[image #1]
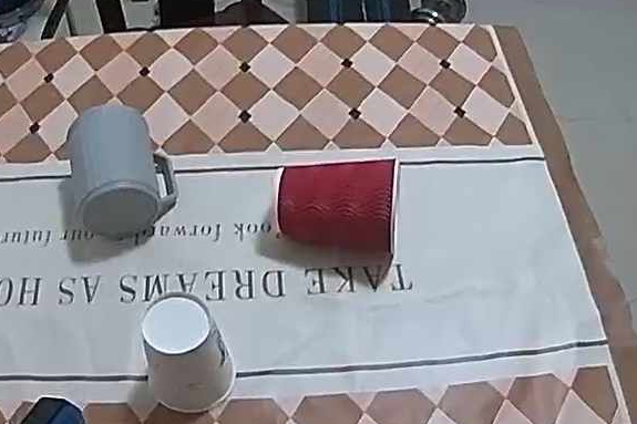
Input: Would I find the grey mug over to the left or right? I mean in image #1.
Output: Left.
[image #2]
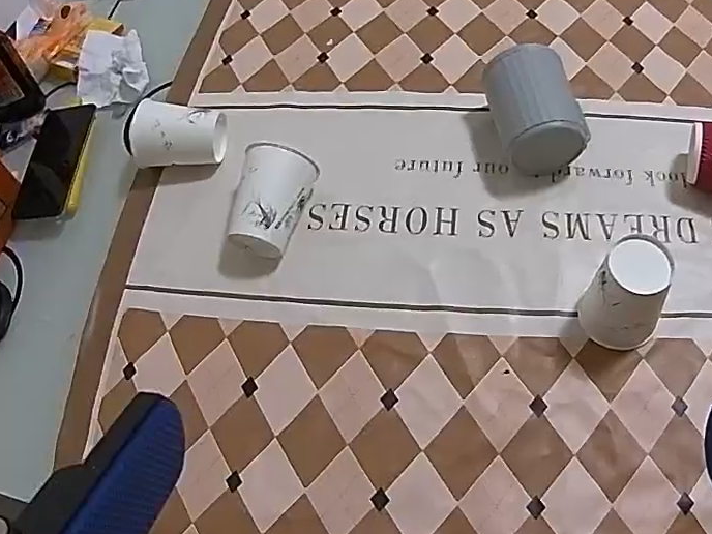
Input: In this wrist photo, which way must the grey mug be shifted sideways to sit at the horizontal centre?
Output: Left.
